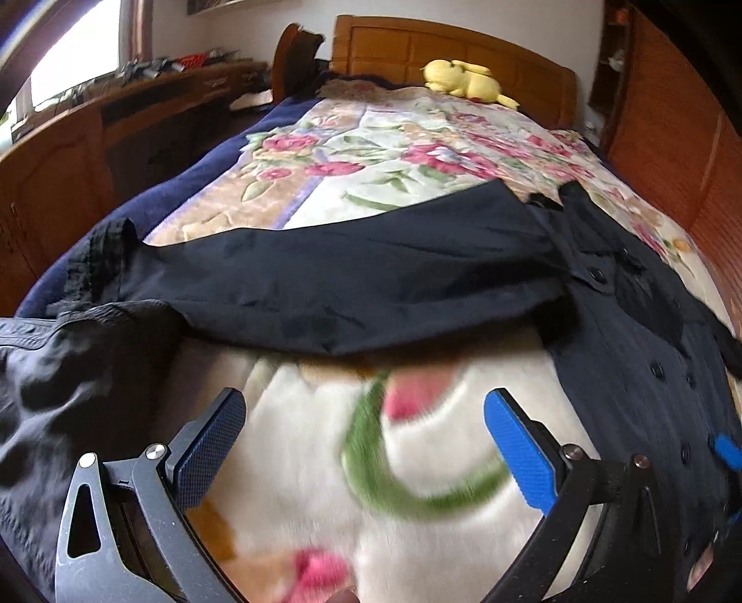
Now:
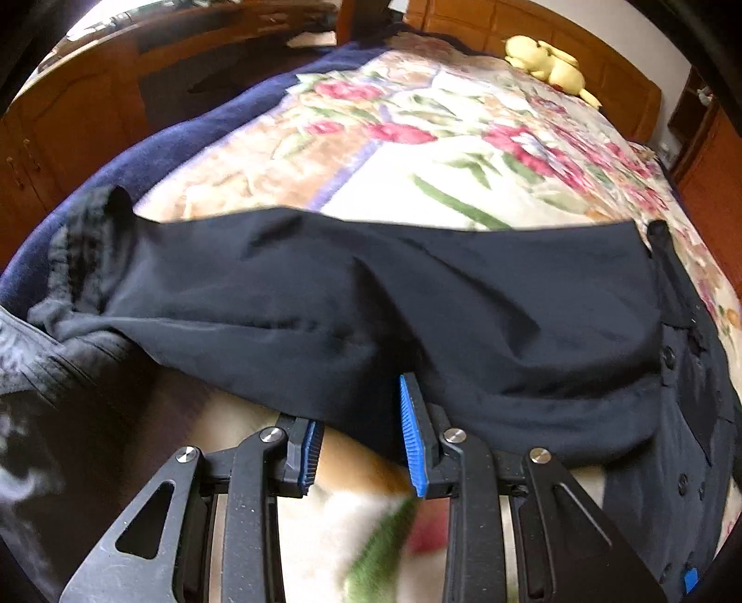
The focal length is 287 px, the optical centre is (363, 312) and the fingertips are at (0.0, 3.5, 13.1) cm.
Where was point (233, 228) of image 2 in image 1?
[213, 246]
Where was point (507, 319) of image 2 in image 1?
[413, 259]
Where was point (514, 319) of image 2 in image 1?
[418, 258]
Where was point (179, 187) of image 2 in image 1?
[176, 226]
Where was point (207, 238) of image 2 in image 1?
[196, 255]
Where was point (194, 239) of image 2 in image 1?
[187, 257]
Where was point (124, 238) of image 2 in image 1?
[133, 257]
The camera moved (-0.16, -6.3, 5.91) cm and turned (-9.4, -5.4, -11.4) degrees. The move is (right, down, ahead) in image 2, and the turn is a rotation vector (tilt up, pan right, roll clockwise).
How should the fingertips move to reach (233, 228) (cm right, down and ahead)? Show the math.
Match in image 1: (213, 246)
Lens distortion: too large to triangulate
Depth ≈ 14.0 cm
Right of the camera ≈ -7.0 cm
Down from the camera ≈ -4.6 cm
Offset = (right, down, depth) - fingertips = (-7.0, -4.6, 14.0) - (0.0, 3.5, 13.1) = (-7.0, -8.1, 0.9) cm
Between the fingers? no
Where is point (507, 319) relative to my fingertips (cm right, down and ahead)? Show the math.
Match in image 1: (413, 259)
Lens distortion: small
Without the rotation = (413, 259) rotated by (9.4, 5.4, 11.4) degrees = (459, 221)
Shift in y = 221 - 319 = -98 px
Pixels from centre = 221 - 312 = -91 px
Depth = (focal length × move down - pixels from centre × move ahead) / shift = (287 × (-6.3) - (-91) × 5.91) / (-98) = (-1808.1 - (-537.81)) / (-98) = -1270.29 / (-98) = 13.0 cm
Right of the camera ≈ 7.2 cm
Down from the camera ≈ 0.3 cm
Offset = (right, down, depth) - fingertips = (7.2, 0.3, 13.0) - (0.0, 3.5, 13.1) = (7.2, -3.2, -0.1) cm
Between the fingers? no
